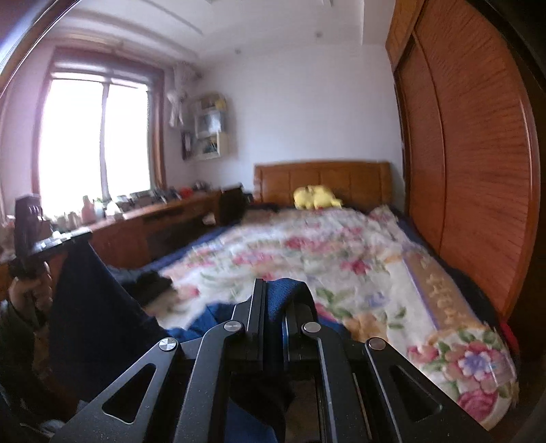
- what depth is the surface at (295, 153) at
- ~2128 millimeters.
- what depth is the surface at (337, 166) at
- ~2037 millimeters.
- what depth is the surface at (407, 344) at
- ~402 millimeters.
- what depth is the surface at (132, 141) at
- ~1669 millimeters.
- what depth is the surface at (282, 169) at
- ~2169 millimeters.
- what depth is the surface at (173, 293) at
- ~695 millimeters.
